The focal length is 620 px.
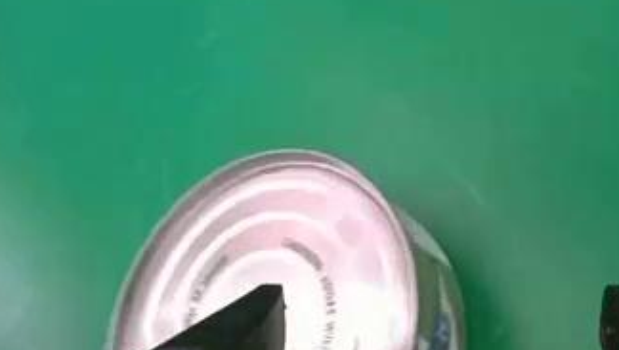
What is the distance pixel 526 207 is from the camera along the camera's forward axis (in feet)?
0.490

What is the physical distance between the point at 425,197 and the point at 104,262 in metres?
0.126

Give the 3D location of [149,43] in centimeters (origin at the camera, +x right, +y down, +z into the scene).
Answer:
(-6.5, -5.5, 27.1)

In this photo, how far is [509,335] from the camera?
0.139 metres

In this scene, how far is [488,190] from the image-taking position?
157 mm

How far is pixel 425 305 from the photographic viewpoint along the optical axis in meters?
0.122

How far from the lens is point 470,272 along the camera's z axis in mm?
151

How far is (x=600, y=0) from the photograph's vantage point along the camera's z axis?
15.9 centimetres

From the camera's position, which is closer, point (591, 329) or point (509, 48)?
point (591, 329)

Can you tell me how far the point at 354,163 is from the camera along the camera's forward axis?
18.6 cm

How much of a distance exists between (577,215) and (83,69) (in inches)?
9.05

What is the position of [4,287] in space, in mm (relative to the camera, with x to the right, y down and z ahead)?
(-119, 45, 261)

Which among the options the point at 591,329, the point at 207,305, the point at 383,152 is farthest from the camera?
the point at 383,152

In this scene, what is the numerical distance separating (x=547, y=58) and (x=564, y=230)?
0.050m

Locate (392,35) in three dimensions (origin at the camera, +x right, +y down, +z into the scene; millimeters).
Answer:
(27, -44, 197)

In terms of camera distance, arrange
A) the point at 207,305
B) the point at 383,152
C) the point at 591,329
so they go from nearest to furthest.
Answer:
the point at 591,329
the point at 207,305
the point at 383,152

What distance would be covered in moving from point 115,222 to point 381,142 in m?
0.110

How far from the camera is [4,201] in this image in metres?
0.286

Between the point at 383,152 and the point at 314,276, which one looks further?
the point at 383,152

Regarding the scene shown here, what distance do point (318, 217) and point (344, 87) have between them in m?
0.071

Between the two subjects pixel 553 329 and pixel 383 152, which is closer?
pixel 553 329

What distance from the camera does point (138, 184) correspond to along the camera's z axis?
0.238 metres

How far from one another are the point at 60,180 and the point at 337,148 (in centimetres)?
13.4
